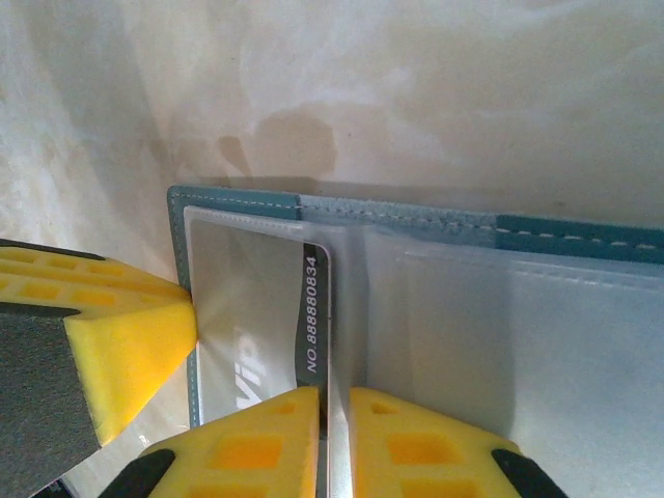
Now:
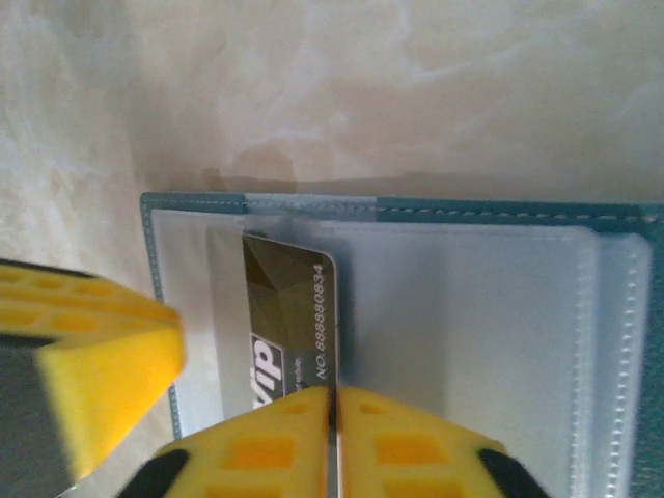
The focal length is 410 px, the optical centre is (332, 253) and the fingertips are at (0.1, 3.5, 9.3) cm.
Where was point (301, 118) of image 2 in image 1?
[347, 75]
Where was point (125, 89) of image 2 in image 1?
[126, 40]
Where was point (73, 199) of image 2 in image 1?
[67, 168]
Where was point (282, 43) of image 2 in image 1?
out of view
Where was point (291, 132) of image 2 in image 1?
[333, 93]
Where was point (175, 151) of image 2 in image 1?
[186, 116]
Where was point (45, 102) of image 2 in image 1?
[34, 55]
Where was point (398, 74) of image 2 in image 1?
[489, 15]
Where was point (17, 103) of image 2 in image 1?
[4, 56]
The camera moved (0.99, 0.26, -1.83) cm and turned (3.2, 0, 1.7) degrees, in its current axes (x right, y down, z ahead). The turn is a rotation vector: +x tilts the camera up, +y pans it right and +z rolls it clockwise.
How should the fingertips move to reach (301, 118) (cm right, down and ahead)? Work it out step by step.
In image 1: (347, 75)
Lens distortion: small
Without the rotation = (347, 75) rotated by (-3.2, 0, -1.7) degrees = (342, 101)
Shift in x = 342 - 301 = 41 px
Pixels from centre = 342 - 332 = 10 px
Depth = (focal length × move right - pixels from centre × move ahead) / shift = (410 × 0.99 - 10 × (-1.83)) / 41 = (405.9 - (-18.3)) / 41 = 424.2 / 41 = 10.3 cm
Right of the camera = (x - centre x) × depth / focal length = (301 - 332) × 10.3 / 410 = -0.8 cm
Down from the camera = (y - centre y) × depth / focal length = (118 - 253) × 10.3 / 410 = -3.4 cm
Offset = (right, down, depth) - fingertips = (-0.8, -3.4, 10.3) - (0.1, 3.5, 9.3) = (-0.9, -6.9, 1.0) cm
If I closed now, would that point be between the fingertips? no
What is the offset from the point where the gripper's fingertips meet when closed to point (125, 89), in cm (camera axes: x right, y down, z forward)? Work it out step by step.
In image 1: (126, 40)
Lens distortion: small
Without the rotation = (126, 40) rotated by (-3.2, 0, -1.7) degrees = (126, 74)
Shift in y = 74 - 89 = -15 px
Pixels from centre = 74 - 253 = -179 px
Depth = (focal length × move down - pixels from centre × move ahead) / shift = (410 × 0.26 - (-179) × (-1.83)) / (-15) = (106.6 - 327.57) / (-15) = -220.97 / (-15) = 14.7 cm
Right of the camera = (x - centre x) × depth / focal length = (125 - 332) × 14.7 / 410 = -7.4 cm
Down from the camera = (y - centre y) × depth / focal length = (89 - 253) × 14.7 / 410 = -5.9 cm
Offset = (right, down, depth) - fingertips = (-7.4, -5.9, 14.7) - (0.1, 3.5, 9.3) = (-7.5, -9.4, 5.4) cm
If I closed now, would that point be between the fingertips? no
